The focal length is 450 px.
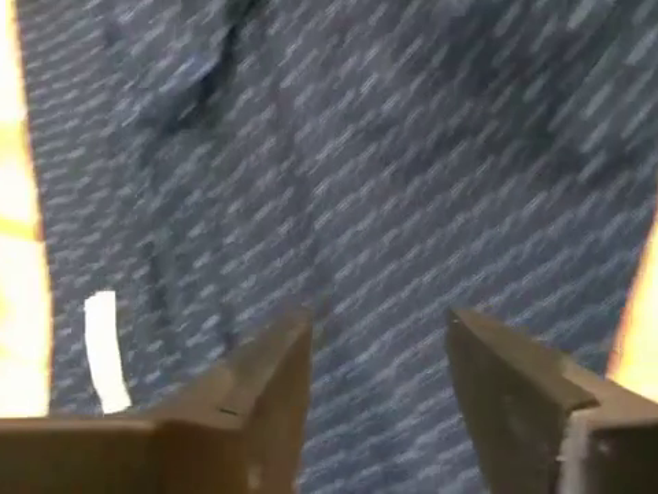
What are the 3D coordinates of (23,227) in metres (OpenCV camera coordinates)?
(-0.228, -0.015, 0.337)

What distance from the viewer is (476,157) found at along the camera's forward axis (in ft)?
0.73

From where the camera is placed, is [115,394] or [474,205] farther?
[115,394]

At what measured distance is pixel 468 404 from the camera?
0.09 meters

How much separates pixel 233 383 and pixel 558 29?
221 millimetres

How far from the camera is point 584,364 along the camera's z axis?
21.5 centimetres

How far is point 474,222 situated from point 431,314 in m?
0.05

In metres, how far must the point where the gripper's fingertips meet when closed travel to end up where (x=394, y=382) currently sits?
0.15

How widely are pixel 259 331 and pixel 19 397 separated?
0.23m

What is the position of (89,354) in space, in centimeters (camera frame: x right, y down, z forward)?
(-17.3, 7.8, 32.4)

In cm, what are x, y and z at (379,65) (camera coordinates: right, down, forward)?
(2.6, -9.5, 23.1)

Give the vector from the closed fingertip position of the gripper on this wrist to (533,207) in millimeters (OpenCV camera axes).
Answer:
(88, -38, 108)

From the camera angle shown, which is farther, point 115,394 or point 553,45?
point 115,394

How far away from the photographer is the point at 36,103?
1.053 feet

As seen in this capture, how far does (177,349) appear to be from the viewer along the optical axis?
0.30 m

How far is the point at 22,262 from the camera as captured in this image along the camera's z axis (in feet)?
1.12

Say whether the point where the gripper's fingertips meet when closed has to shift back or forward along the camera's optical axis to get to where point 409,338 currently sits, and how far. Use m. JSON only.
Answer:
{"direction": "forward", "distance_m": 0.135}

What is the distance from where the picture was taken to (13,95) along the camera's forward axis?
32.8cm

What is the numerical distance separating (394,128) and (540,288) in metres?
0.11

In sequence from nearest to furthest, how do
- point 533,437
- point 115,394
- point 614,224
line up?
point 533,437, point 614,224, point 115,394

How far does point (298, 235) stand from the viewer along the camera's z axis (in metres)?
0.25

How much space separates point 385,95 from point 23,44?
10.64 inches

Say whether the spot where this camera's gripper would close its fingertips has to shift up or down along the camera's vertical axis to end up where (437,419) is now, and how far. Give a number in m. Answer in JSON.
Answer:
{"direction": "down", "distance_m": 0.076}

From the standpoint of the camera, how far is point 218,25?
249 millimetres

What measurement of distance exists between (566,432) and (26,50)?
395 millimetres

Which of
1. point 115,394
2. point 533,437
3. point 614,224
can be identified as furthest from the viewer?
point 115,394

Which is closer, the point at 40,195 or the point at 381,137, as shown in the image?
the point at 381,137
